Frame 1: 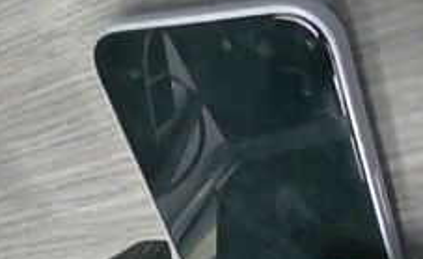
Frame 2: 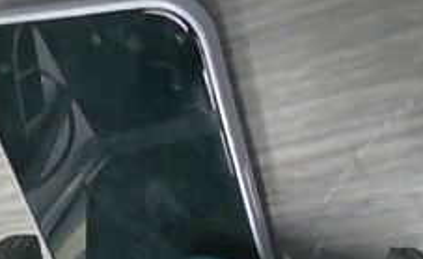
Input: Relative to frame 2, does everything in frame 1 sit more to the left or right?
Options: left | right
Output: right
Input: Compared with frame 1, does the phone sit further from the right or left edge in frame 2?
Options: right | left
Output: right
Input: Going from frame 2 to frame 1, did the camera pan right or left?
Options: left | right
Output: left
